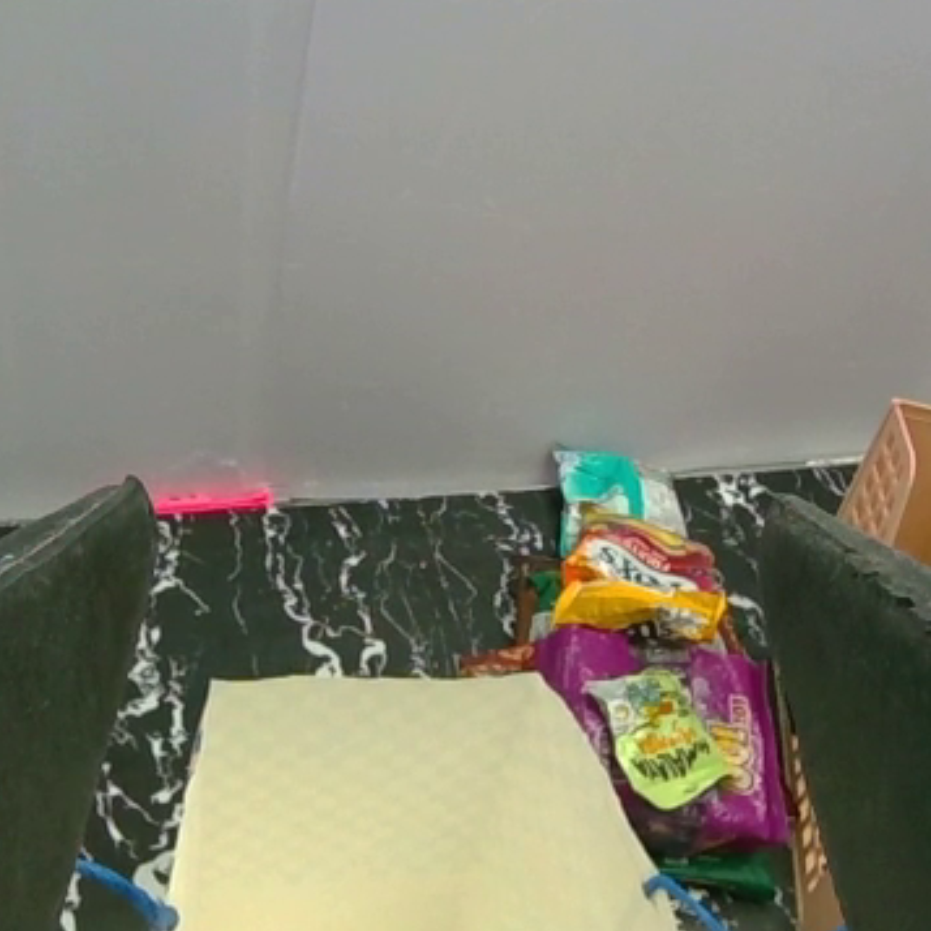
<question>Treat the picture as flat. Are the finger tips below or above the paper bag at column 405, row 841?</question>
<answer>above</answer>
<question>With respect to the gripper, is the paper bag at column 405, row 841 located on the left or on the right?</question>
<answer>left</answer>
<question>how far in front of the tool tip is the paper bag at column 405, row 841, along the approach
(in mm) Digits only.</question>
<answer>81</answer>
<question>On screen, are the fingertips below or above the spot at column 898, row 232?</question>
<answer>below</answer>
